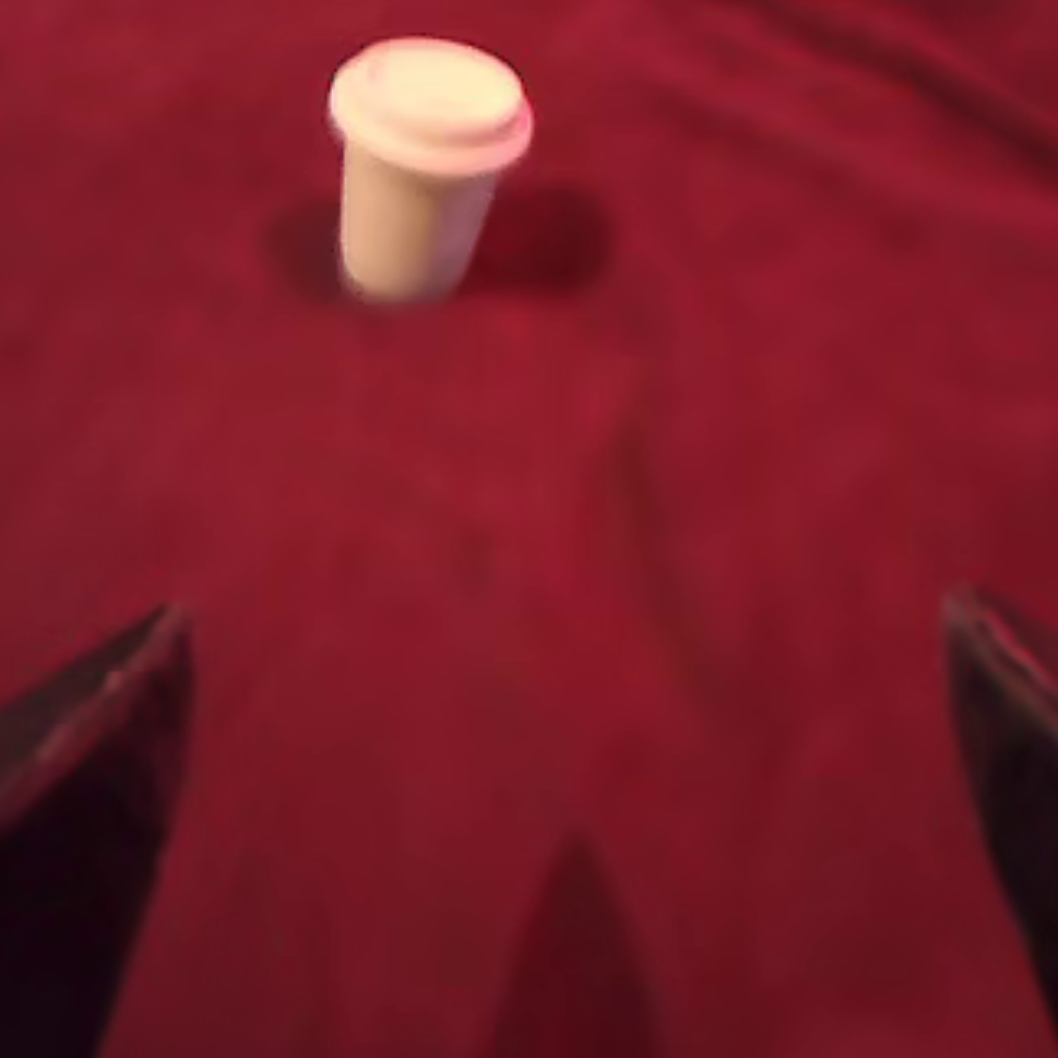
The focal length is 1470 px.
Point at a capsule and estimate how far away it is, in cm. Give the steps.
Position in the image: (420, 165)
Opposite edges: (430, 40), (430, 299)
Size in the image = 299 - 40 = 259 px
Actual size ≈ 4.7 cm
Depth = focal length * actual size / size in the image = 1470 * 4.7 / 259 = 26.7 cm
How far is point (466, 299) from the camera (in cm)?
27.9
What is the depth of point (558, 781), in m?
0.203
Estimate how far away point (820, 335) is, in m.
0.293
